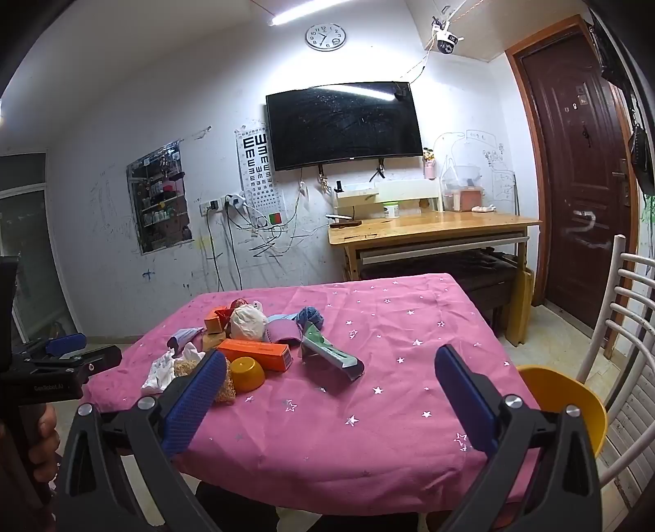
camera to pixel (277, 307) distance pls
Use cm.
44.3 centimeters

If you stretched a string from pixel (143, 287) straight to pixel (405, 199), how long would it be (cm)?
220.5 centimeters

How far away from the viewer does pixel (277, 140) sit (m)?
1.401 meters

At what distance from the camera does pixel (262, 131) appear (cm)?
142.8 centimeters

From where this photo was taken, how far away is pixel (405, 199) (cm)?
155.3 centimeters

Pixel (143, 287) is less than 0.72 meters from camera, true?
No

